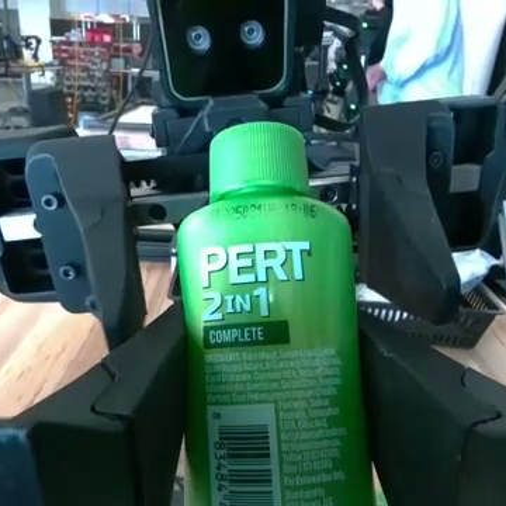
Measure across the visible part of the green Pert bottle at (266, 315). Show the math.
Real size ≈ 3.5 cm
Endpoints: (185, 319), (355, 312)
Size in the image = √((355 − 185)² + (319 − 312)²) = 170 px
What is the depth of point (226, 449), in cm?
8.7
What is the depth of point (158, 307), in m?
0.517
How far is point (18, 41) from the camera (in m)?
4.594
